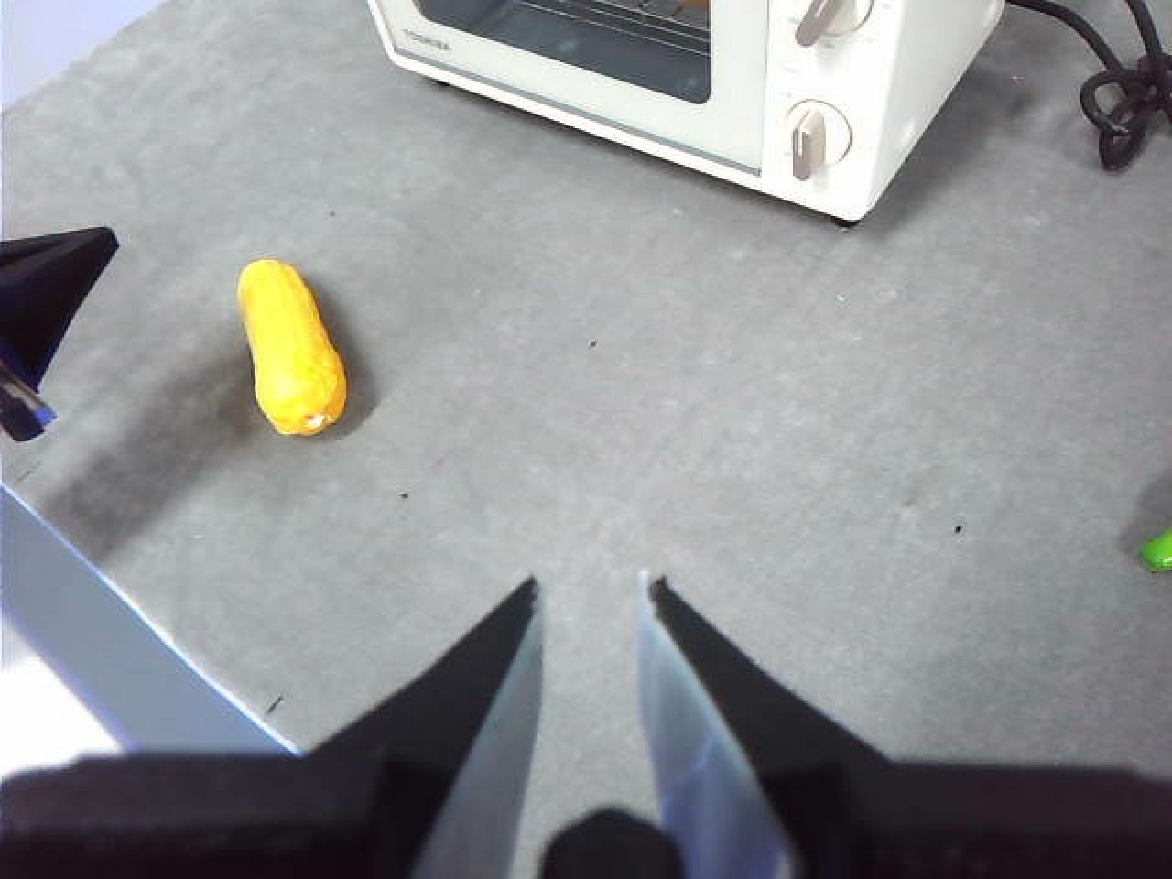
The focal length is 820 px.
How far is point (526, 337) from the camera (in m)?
0.480
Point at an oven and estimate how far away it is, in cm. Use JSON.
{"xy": [861, 75], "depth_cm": 38.7}
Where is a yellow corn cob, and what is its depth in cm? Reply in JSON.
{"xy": [290, 347], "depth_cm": 44.5}
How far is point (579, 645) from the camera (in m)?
0.110
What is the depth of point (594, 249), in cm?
51.0
